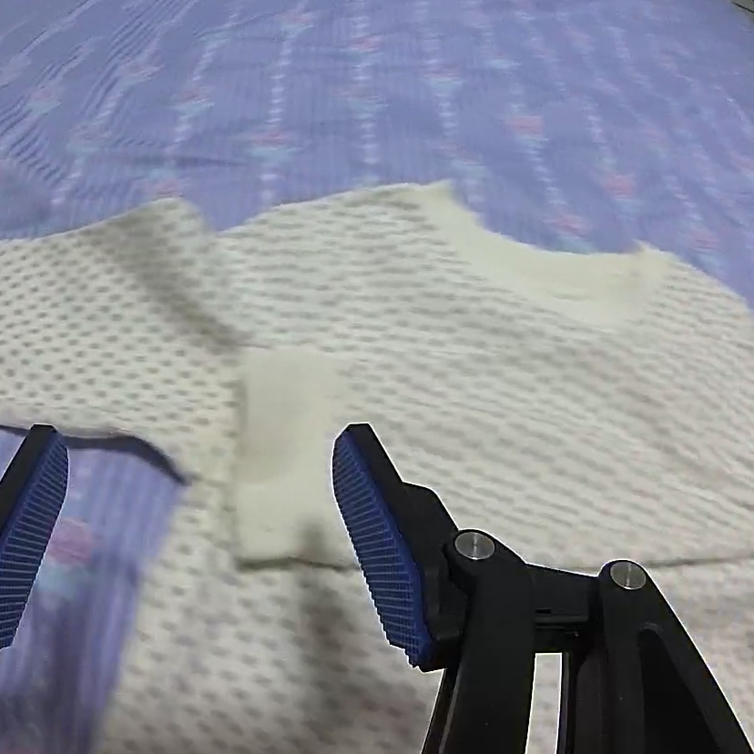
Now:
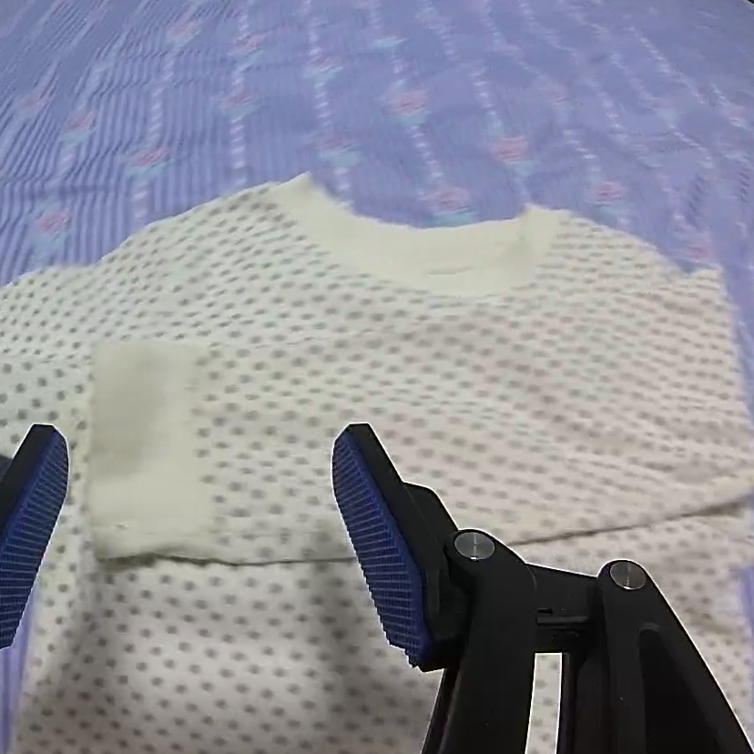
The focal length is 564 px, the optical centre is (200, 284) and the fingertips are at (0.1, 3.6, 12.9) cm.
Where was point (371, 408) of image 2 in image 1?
[511, 424]
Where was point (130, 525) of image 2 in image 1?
[274, 528]
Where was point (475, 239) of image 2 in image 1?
[596, 268]
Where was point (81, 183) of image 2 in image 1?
[200, 155]
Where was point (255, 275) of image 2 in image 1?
[397, 281]
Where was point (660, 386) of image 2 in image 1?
[750, 432]
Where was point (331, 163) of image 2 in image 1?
[461, 173]
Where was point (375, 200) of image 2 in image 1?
[505, 216]
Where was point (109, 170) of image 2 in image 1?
[231, 146]
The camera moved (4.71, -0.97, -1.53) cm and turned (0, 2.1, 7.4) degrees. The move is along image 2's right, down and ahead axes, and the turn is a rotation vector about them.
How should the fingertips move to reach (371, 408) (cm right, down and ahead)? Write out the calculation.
In image 1: (511, 424)
Lens distortion: too large to triangulate
Estimated depth: about 19.1 cm
Right of the camera: about 6.1 cm
Down from the camera: about 4.4 cm
Offset = (right, down, depth) - fingertips = (6.1, 4.4, 19.1) - (0.1, 3.6, 12.9) = (6.0, 0.8, 6.2) cm
Between the fingers? no
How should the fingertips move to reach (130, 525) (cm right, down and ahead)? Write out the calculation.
In image 1: (274, 528)
Lens distortion: too large to triangulate
Estimated depth: about 17.7 cm
Right of the camera: about -2.3 cm
Down from the camera: about 8.2 cm
Offset = (right, down, depth) - fingertips = (-2.3, 8.2, 17.7) - (0.1, 3.6, 12.9) = (-2.4, 4.6, 4.8) cm
Between the fingers? no
